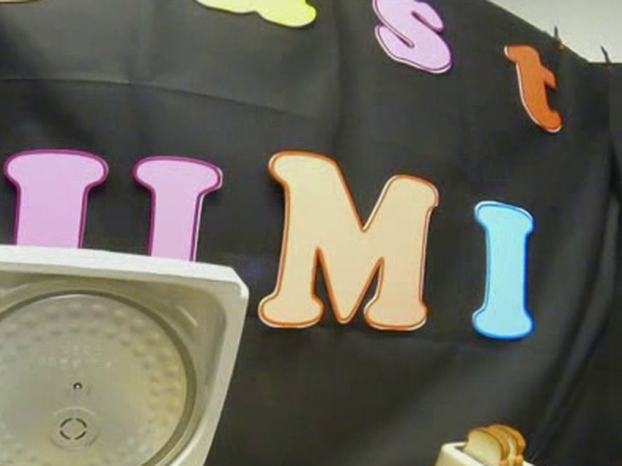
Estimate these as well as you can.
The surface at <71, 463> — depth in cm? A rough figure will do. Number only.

33

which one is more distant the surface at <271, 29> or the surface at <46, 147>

surface at <271, 29>

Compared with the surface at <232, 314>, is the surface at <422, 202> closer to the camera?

no

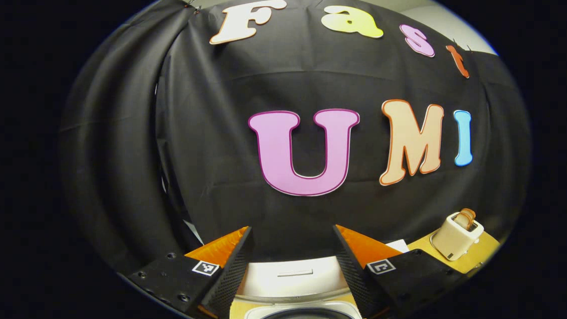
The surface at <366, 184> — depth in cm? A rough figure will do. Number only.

45

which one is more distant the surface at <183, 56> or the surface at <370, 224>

surface at <370, 224>

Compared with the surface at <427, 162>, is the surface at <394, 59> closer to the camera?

yes

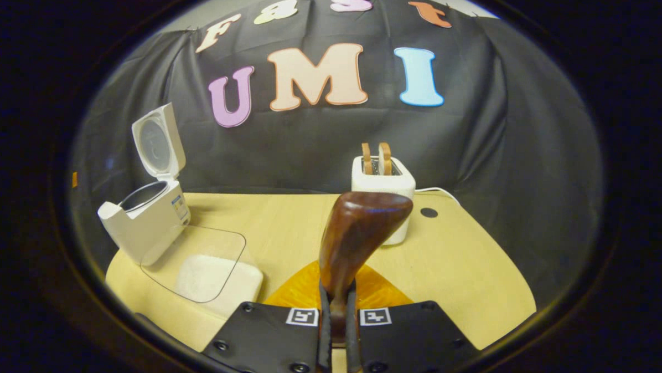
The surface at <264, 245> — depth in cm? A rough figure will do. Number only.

37

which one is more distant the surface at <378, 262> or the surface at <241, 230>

surface at <241, 230>

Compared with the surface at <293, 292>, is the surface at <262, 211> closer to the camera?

no

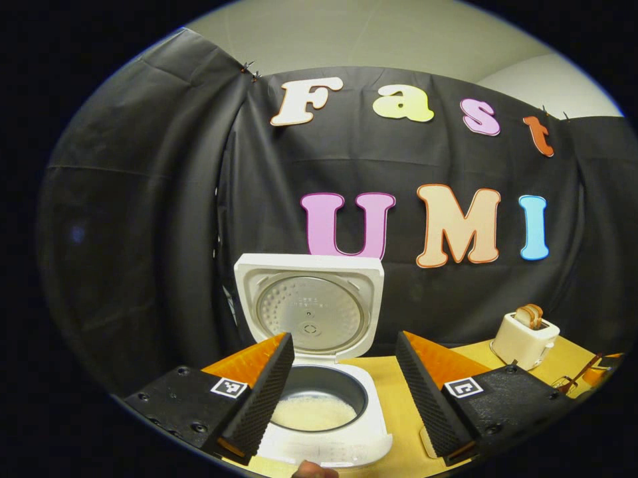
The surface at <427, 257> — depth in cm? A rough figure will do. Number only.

62

